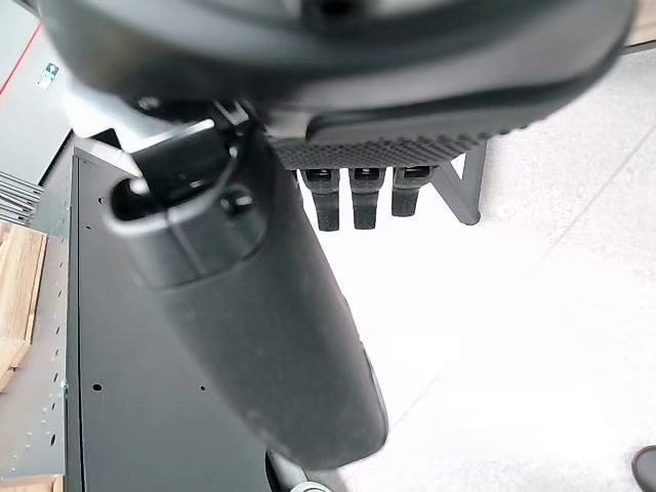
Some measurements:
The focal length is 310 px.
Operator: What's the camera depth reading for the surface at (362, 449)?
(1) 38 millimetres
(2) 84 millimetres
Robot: (2)
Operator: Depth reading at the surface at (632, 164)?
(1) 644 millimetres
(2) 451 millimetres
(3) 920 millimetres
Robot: (2)
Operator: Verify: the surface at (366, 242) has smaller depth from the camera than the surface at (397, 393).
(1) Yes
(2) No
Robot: (2)
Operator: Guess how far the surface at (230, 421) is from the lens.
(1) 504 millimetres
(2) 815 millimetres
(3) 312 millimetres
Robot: (1)
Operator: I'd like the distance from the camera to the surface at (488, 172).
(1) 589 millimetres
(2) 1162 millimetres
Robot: (1)
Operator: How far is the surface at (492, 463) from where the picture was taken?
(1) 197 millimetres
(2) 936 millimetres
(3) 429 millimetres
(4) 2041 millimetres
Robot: (3)
